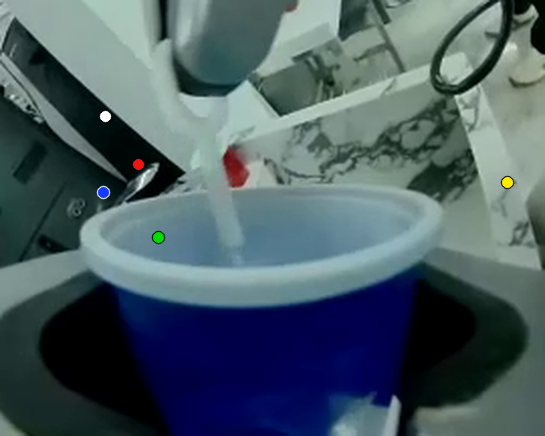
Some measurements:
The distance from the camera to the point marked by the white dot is 932 mm.
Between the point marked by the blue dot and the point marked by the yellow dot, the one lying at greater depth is the point marked by the blue dot.
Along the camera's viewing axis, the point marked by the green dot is 108 mm out.
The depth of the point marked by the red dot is 1161 mm.
